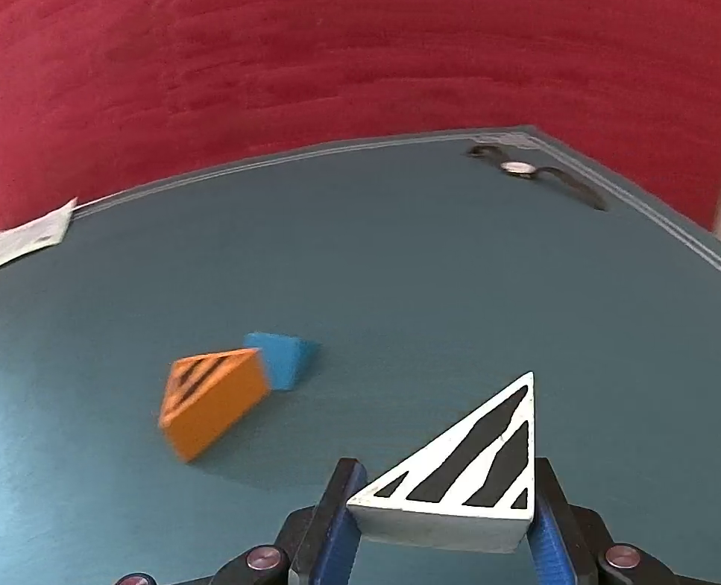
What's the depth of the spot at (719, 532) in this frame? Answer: 0.131 m or so.
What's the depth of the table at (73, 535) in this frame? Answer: 0.167 m or so.
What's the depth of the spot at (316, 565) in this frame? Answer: 0.075 m or so.
